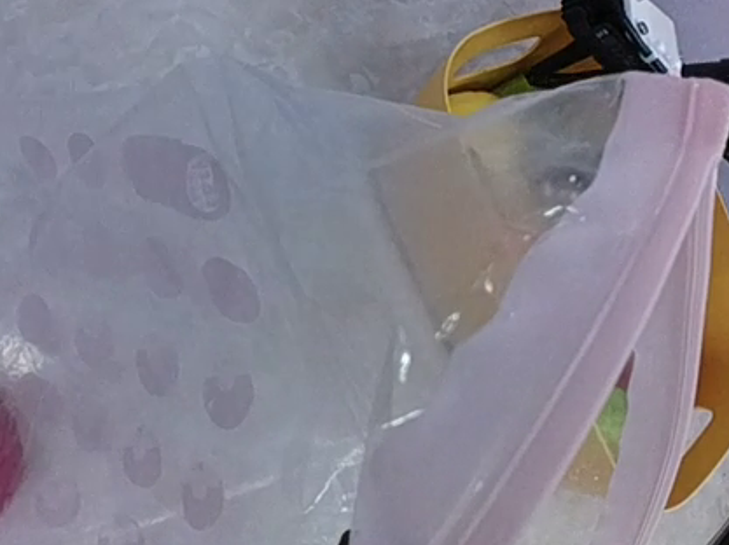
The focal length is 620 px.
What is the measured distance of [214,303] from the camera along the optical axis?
13.82 inches

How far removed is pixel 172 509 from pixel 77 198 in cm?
18.4

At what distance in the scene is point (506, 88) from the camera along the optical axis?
0.406m

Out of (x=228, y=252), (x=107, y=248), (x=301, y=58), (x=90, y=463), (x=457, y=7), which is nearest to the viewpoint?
(x=90, y=463)

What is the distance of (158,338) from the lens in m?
0.333

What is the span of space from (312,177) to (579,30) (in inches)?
7.49

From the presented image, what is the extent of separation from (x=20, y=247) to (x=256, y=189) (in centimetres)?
14.7

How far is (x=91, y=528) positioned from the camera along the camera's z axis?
295mm

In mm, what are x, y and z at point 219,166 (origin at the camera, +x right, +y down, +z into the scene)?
(-89, -64, 368)

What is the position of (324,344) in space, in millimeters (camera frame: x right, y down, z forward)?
(-24, 44, 374)

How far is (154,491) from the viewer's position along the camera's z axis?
314 millimetres

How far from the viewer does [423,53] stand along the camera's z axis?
1.498 ft

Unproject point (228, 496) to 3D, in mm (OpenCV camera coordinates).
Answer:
(-77, 128, 331)

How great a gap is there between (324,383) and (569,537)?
23.2 cm

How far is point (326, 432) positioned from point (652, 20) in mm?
301

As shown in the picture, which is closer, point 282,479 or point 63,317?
point 63,317

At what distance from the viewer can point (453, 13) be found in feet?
1.575

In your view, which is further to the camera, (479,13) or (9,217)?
(479,13)

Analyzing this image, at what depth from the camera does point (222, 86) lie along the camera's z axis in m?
0.379

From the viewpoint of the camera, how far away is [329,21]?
42.5 cm

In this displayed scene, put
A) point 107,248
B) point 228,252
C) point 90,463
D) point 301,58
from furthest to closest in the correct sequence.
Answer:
point 301,58
point 228,252
point 107,248
point 90,463

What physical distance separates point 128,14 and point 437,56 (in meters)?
0.236

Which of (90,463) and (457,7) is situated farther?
(457,7)
